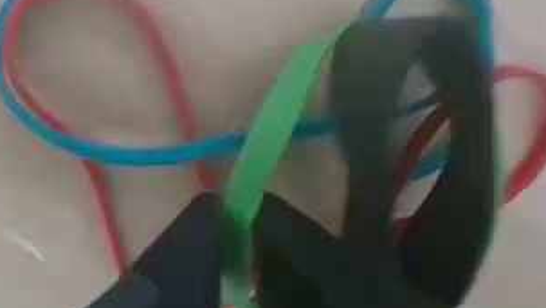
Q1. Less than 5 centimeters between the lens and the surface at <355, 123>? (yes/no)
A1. no

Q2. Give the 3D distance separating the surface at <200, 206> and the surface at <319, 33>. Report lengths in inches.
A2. Estimated: 1.5 inches.

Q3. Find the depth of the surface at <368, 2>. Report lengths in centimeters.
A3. The camera is 11.1 centimeters from the surface at <368, 2>.

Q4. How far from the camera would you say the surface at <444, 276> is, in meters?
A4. Roughly 0.118 meters from the viewpoint.

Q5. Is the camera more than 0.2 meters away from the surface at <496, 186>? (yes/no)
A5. no

